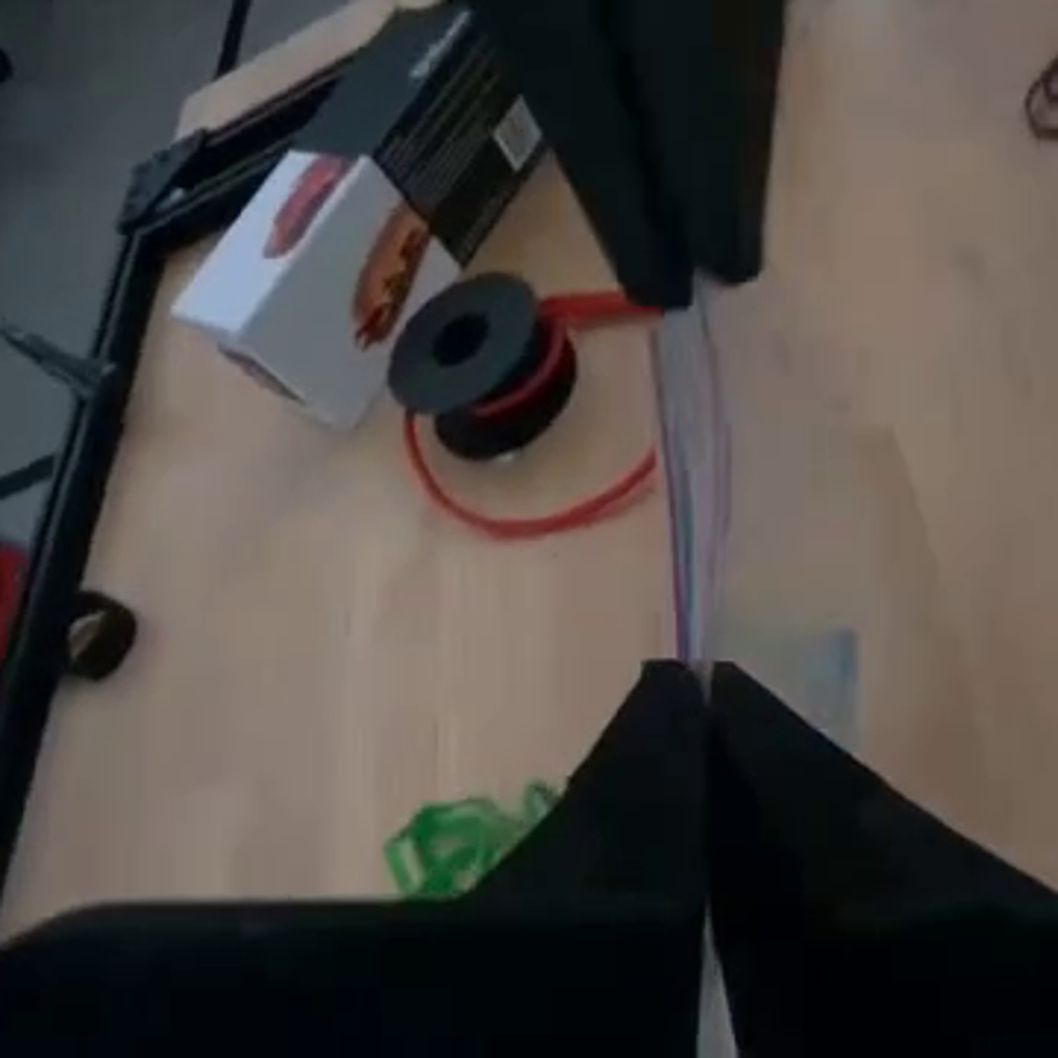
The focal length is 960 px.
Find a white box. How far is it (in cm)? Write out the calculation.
Pixel: (327, 265)
Endpoints: (255, 378), (392, 184)
Apparent size = √((392 − 255)² + (378 − 184)²) = 237 px
True size ≈ 9.9 cm
Distance from the camera = focal length × true size ÷ apparent size = 960 × 9.9 ÷ 237 = 40.1 cm
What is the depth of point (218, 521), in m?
0.43
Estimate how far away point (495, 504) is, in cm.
36.3
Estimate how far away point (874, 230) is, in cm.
34.4
